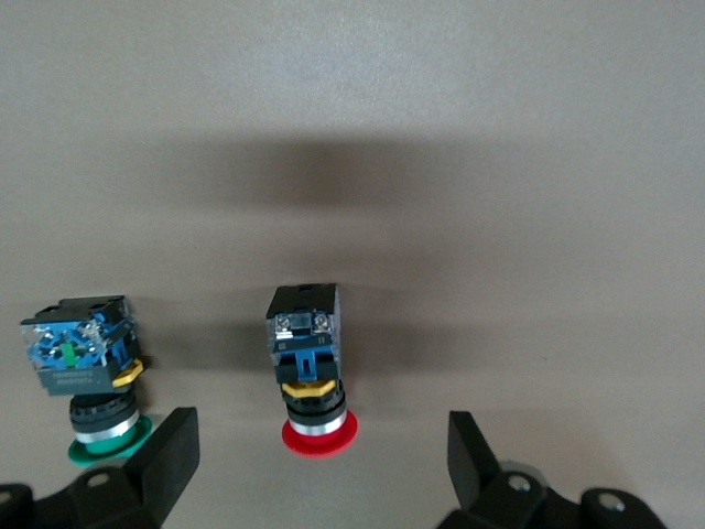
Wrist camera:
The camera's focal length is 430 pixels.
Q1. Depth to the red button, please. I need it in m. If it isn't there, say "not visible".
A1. 0.190 m

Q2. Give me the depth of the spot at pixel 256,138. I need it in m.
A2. 0.187 m

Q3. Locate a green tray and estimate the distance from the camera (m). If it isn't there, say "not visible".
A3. not visible

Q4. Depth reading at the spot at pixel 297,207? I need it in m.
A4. 0.198 m

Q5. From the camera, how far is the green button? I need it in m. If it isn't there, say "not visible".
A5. 0.196 m

